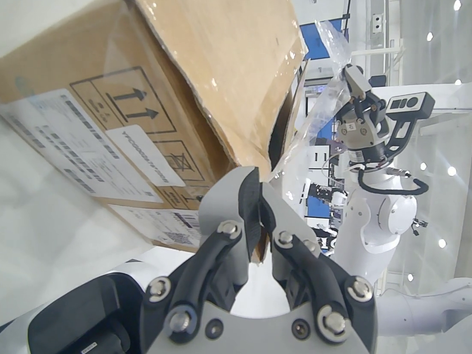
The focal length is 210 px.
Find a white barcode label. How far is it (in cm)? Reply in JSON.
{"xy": [165, 226], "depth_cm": 20.8}
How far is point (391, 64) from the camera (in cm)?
528.8
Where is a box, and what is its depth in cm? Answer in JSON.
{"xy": [161, 87], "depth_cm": 8.8}
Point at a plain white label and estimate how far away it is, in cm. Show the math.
Position in the image: (130, 139)
Edge pixels: (121, 128), (174, 185)
Span in the image = √((174 - 121)² + (185 - 128)²) = 78 px
Actual span ≈ 4.8 cm
Depth = focal length · actual span / span in the image = 210 · 4.8 / 78 = 12.9 cm
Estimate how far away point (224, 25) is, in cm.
11.6
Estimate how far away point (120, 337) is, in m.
0.591
